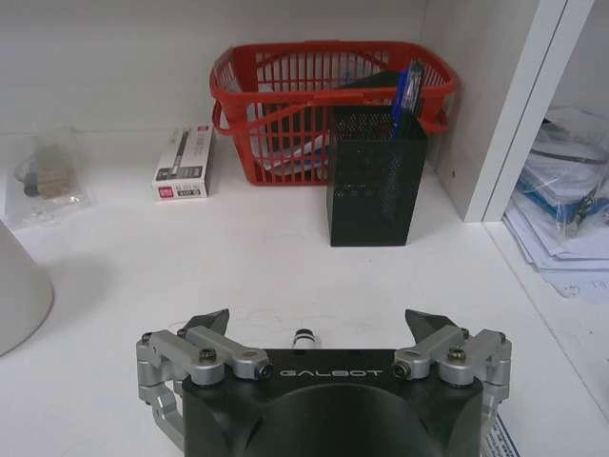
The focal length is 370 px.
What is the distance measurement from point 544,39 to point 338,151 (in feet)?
0.553

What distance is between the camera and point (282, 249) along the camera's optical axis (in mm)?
352

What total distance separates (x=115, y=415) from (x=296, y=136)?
0.926 feet

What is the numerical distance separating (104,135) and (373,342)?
48.5 cm

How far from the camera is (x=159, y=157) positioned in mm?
488

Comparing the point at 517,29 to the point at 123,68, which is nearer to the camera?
the point at 517,29

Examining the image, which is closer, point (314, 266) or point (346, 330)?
point (346, 330)

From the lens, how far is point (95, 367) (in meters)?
0.262

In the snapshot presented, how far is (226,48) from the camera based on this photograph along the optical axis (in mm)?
483

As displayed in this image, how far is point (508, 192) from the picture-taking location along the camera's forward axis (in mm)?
356

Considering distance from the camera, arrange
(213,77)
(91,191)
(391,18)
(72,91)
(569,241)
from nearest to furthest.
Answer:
(569,241) → (213,77) → (91,191) → (391,18) → (72,91)

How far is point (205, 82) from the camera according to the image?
51.1cm

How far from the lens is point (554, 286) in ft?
1.026

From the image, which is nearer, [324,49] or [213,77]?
[213,77]

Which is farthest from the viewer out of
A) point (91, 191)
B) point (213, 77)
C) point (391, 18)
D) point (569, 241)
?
point (391, 18)

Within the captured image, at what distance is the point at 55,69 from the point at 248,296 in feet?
1.422

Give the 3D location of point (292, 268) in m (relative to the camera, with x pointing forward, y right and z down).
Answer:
(0.333, -0.007, 0.033)

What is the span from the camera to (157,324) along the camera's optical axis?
28.9 centimetres

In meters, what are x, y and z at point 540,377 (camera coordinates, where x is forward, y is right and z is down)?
(0.252, 0.164, 0.100)

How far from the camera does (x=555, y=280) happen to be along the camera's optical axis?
31.7 cm

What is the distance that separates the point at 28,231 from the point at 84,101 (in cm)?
23.6

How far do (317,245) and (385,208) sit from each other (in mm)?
74

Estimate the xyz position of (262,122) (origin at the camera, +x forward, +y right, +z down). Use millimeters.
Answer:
(355, -37, -104)
